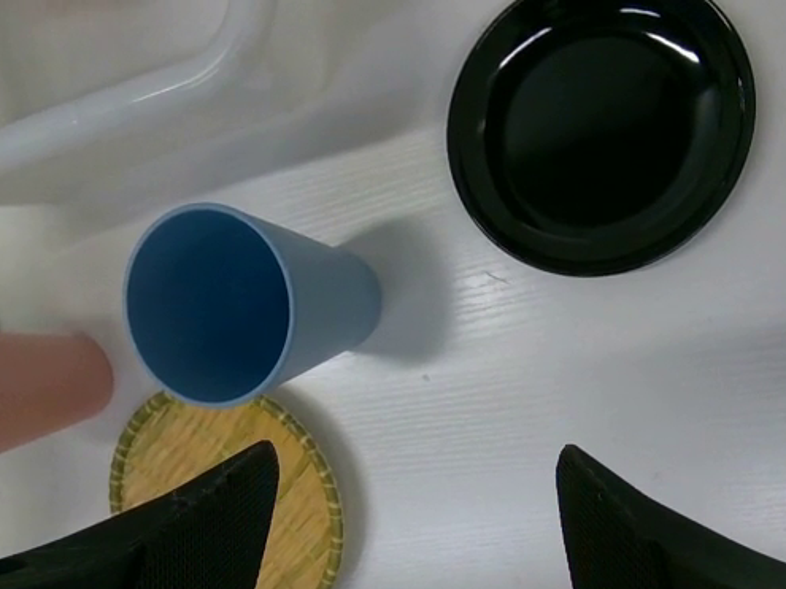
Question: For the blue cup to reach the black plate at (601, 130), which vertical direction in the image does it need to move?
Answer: up

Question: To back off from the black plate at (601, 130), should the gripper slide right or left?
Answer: left

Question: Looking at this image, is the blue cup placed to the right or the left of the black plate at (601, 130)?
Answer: left

